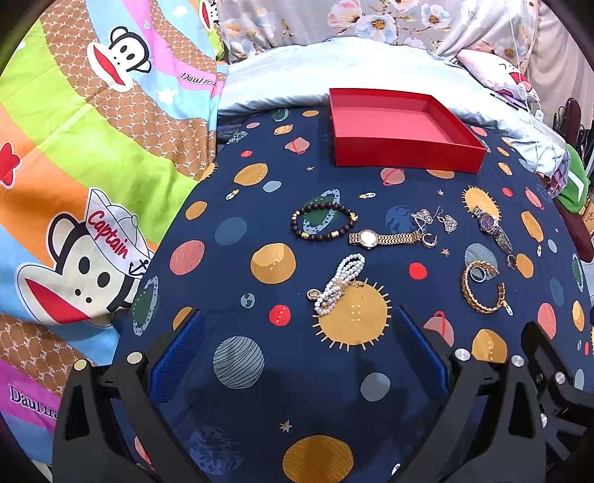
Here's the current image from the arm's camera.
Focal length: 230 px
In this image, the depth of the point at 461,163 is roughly 0.264 m.
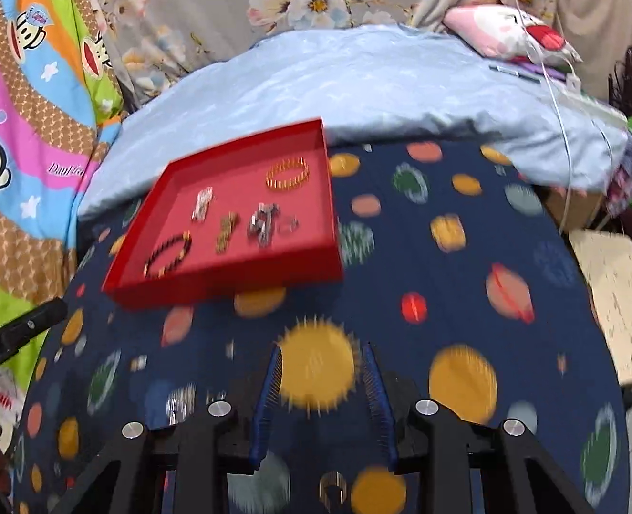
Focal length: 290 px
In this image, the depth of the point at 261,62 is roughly 0.826 m.
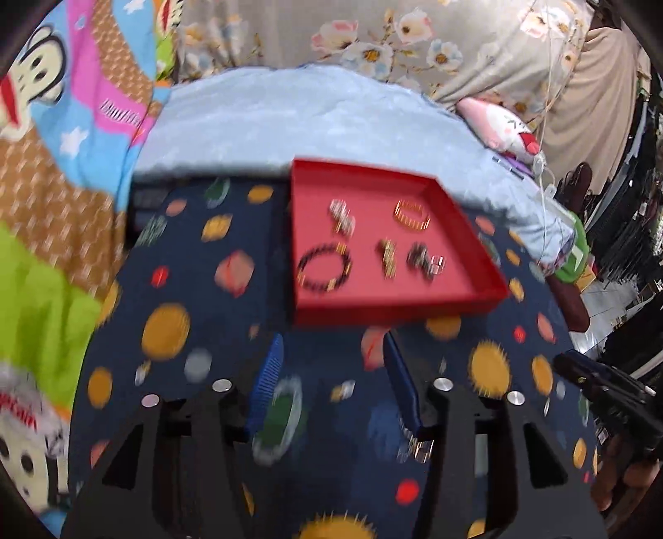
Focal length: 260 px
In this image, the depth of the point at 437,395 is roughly 0.070 m.
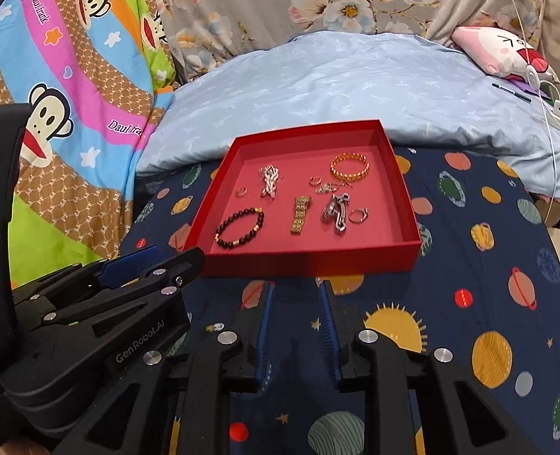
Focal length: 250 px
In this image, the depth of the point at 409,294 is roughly 0.210 m.
